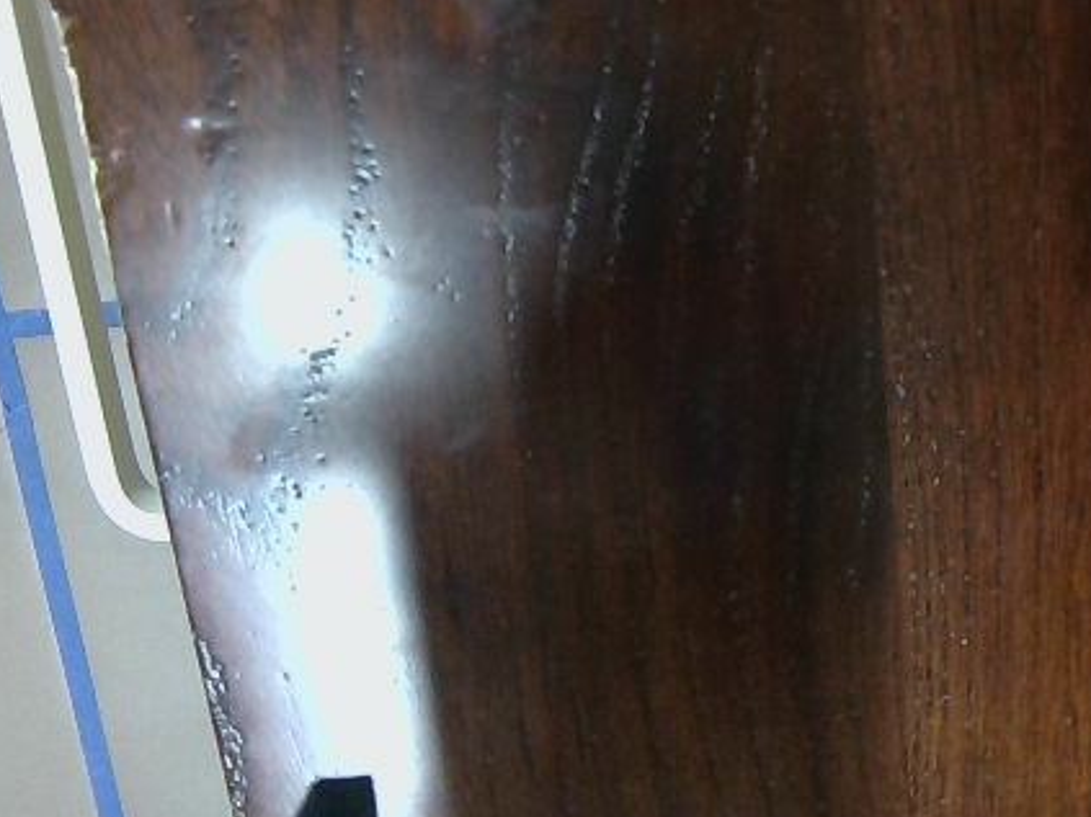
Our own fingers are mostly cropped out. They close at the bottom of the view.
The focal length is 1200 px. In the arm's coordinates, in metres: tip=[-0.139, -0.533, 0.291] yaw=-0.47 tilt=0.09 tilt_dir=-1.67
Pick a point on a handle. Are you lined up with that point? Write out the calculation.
Handle: pixel (19, 21)
Spot straight below the gripper: (690, 563)
Error right in the image ≈ -0.143 m
Error up in the image ≈ 0.114 m
Image right, in the arm's axes = (cos(yaw), sin(yaw)) = (cos(-0.47), sin(-0.47)) = (0.892, -0.453)
Image up, in the arm's axes = (-sin(yaw), cos(yaw)) = (0.453, 0.892)
Move = error right · image right + error up · image up = -0.143 · (0.892, -0.453) + 0.114 · (0.453, 0.892) = (-0.076, 0.166) m
Goal = tip + move = (-0.139, -0.533) + (-0.076, 0.166) = (-0.215, -0.367) m
Distance to move = √((-0.076)² + 0.166²) = 0.183 m
Lined up (within 0.02 m)? 0.183 ≥ 0.02, so no
